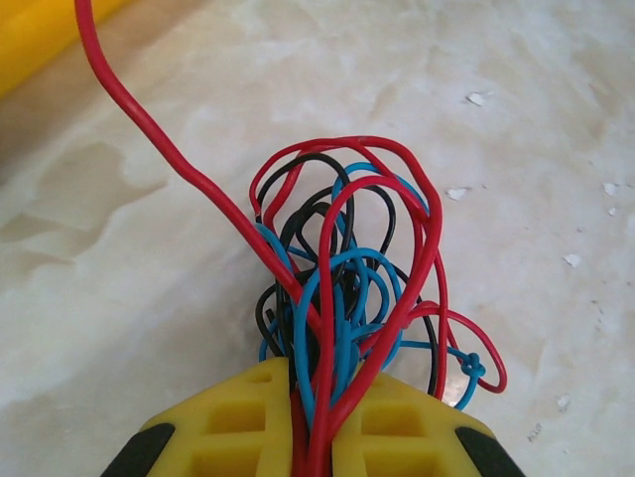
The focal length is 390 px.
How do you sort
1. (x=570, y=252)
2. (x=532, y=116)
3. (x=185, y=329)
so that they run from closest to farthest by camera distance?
(x=185, y=329), (x=570, y=252), (x=532, y=116)

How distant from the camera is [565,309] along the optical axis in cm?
14.4

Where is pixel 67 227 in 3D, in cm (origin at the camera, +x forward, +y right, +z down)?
(10.9, -6.8, -0.4)

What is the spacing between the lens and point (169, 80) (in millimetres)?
133

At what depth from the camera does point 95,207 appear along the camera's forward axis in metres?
0.112

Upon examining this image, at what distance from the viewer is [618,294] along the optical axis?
15.3cm

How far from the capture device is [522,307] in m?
0.139

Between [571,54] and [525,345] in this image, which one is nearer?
[525,345]

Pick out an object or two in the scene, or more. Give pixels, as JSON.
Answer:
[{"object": "cables", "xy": [342, 283]}]

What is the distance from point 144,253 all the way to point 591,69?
9.11 inches

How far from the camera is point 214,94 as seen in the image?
5.33 inches

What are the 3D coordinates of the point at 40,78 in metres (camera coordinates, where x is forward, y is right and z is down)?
(0.121, -0.085, -0.051)

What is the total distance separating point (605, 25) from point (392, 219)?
0.665 feet

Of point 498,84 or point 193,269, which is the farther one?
point 498,84

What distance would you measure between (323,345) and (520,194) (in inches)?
4.94

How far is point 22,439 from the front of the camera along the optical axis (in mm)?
91

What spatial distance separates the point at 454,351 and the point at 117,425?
0.093 meters

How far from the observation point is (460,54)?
176 mm
